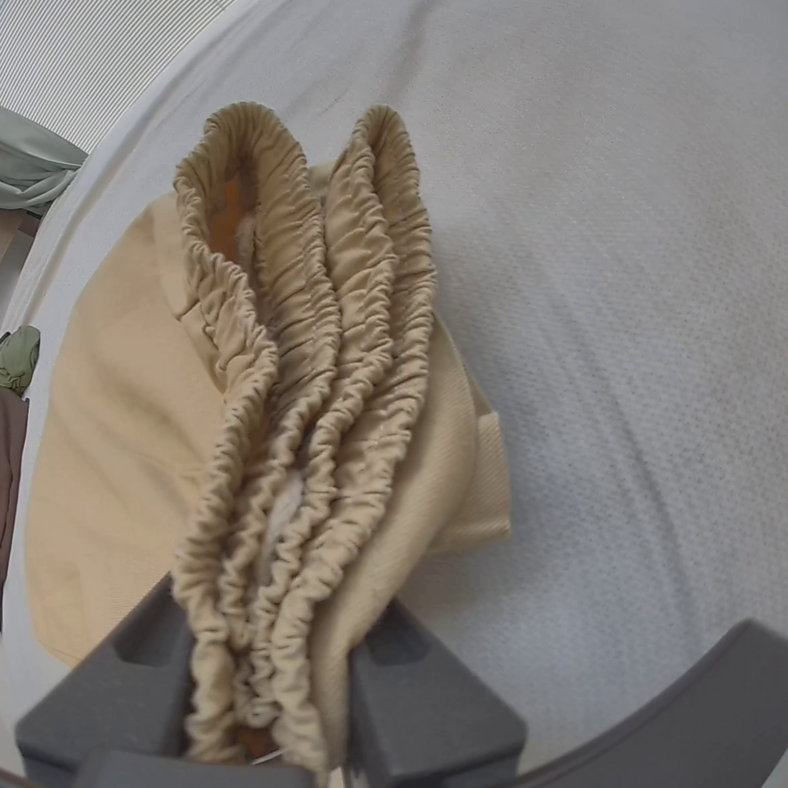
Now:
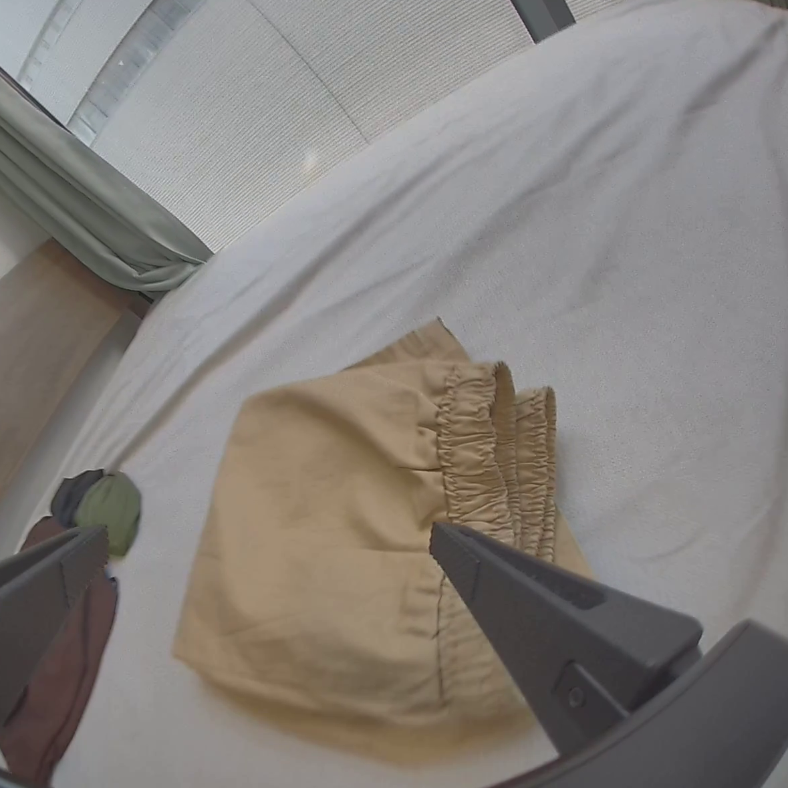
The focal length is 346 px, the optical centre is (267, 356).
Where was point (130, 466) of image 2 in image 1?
[32, 321]
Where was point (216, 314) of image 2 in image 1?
[89, 188]
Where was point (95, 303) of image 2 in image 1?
out of view
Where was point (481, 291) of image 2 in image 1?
[244, 66]
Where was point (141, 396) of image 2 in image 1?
[37, 278]
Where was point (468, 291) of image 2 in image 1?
[237, 70]
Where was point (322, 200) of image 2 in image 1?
[171, 72]
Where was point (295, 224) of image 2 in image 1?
[149, 98]
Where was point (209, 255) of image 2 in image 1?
[84, 157]
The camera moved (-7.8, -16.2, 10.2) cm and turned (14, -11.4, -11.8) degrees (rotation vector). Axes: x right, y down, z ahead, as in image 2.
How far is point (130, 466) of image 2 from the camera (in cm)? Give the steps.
Same point in image 1: (32, 321)
Lens distortion: too large to triangulate
Estimated depth ≈ 51.4 cm
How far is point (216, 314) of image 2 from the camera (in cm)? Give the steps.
Same point in image 1: (89, 188)
Lens distortion: too large to triangulate
Estimated depth ≈ 69.2 cm
